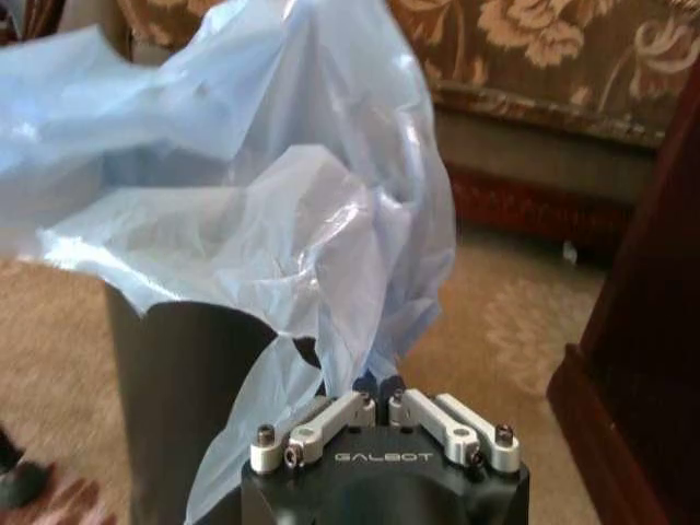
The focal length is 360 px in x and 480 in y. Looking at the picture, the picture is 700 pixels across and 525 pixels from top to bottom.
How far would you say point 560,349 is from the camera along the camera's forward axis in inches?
24.77

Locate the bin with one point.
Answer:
(179,406)

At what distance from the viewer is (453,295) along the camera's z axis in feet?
2.337

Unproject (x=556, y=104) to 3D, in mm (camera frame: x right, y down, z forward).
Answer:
(364, -221, 633)

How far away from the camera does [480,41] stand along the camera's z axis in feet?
2.019

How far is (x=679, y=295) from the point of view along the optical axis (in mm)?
442

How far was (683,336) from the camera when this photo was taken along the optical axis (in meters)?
0.462

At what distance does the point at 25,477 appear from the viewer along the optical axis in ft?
1.095

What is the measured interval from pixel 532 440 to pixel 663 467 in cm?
13.5

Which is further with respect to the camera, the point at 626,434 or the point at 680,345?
the point at 680,345

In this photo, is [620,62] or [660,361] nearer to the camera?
[660,361]

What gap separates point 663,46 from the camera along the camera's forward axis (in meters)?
0.610

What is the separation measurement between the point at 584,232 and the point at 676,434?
467 mm

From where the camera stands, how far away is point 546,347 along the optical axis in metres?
0.629

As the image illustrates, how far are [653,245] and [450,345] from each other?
286mm

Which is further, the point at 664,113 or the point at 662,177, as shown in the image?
the point at 664,113

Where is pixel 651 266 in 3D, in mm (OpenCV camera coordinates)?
(364, -2, 430)

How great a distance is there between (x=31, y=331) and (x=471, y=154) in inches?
31.09
